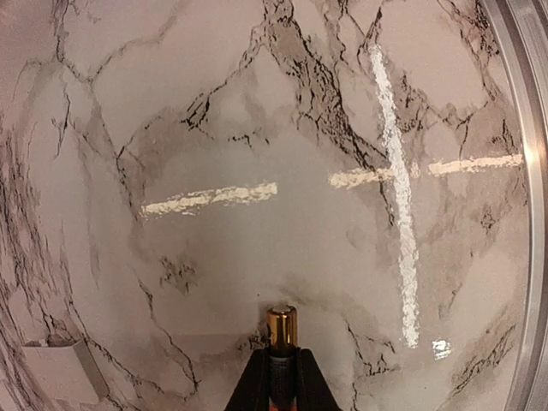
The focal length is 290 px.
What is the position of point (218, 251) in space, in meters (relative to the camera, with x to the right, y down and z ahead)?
(-0.022, 0.014, 0.102)

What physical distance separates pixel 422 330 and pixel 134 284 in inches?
4.62

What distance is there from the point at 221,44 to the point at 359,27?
5.3cm

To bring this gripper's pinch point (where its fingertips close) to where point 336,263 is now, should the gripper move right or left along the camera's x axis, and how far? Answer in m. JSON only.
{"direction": "right", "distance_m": 0.019}

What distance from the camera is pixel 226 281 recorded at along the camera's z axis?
0.103 m

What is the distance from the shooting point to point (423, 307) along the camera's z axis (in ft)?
0.319

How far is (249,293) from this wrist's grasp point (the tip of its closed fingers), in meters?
0.028

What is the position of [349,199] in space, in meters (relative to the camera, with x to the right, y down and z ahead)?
(0.024, -0.004, 0.097)

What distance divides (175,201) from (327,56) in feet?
0.252

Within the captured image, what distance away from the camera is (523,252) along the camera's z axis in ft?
0.300

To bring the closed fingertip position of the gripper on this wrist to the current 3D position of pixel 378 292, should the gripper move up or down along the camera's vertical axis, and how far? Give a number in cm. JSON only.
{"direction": "up", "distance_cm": 2.4}

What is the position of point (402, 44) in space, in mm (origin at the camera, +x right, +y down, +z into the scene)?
(46, -63, 90)

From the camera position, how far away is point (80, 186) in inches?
4.15

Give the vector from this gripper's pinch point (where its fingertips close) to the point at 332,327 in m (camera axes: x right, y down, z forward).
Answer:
(0.019, -0.010, 0.008)

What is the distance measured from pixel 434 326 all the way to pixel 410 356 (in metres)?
0.016

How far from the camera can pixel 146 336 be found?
0.108 meters

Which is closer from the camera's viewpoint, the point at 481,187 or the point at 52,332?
the point at 481,187

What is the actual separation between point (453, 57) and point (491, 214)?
6.3 cm

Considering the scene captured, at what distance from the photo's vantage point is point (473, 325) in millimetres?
96

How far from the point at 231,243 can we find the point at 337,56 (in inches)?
3.06

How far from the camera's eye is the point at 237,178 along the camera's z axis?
99 millimetres

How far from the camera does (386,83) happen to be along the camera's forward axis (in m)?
0.092

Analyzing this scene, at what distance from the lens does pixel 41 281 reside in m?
0.112

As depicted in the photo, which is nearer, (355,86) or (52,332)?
(355,86)
